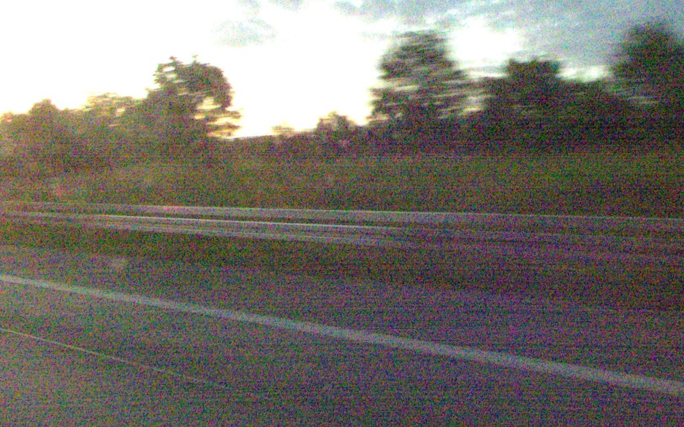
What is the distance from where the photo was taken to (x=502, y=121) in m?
51.3

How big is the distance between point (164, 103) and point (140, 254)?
40.3 meters

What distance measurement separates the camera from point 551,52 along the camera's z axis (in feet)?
158

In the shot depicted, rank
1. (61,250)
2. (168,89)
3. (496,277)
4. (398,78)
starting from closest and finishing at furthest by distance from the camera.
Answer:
1. (496,277)
2. (61,250)
3. (398,78)
4. (168,89)

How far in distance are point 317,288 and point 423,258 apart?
2859 mm

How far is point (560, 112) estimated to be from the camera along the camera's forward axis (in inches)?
1692

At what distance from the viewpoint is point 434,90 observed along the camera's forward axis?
25.5 metres

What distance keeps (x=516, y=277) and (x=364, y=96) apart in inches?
808

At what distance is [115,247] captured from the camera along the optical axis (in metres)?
13.9

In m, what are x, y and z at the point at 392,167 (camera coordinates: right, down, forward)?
(1.48, -1.27, 16.87)

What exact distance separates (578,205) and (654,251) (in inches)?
158

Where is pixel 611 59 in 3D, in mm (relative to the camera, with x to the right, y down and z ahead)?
(18710, -10234, 38598)

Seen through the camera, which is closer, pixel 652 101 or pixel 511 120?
pixel 652 101

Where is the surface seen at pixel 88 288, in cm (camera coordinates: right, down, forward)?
(-351, 100, 891)

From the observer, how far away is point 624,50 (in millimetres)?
38210

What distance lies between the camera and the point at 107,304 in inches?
304

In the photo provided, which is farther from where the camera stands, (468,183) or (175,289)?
(468,183)

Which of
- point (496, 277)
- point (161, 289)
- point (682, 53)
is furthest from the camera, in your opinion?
point (682, 53)

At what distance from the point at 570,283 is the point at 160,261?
7.69 m

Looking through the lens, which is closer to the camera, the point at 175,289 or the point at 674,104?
the point at 175,289

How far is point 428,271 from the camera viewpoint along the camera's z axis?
875 cm

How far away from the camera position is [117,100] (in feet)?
222

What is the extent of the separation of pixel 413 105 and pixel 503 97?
1017 inches
